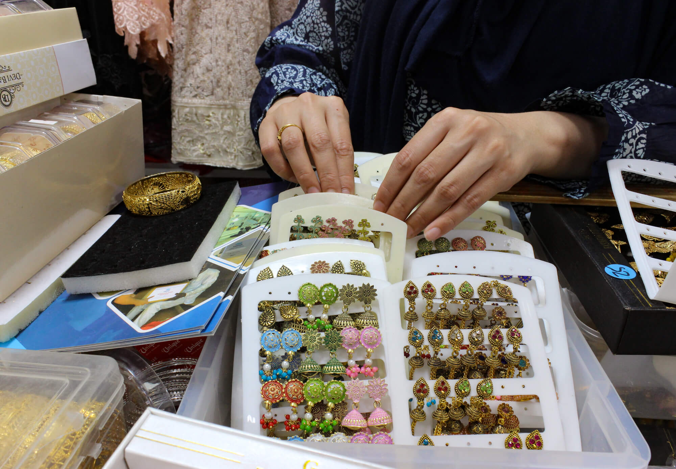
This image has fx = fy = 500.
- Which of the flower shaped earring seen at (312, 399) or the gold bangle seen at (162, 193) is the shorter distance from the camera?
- The flower shaped earring
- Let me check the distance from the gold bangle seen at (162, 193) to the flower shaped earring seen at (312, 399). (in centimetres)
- 22.0 cm
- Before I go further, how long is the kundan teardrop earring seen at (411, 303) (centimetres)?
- 3.0 cm
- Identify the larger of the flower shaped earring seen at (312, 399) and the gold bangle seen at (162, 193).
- The gold bangle
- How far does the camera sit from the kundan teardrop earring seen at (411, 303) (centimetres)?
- 32.5 cm
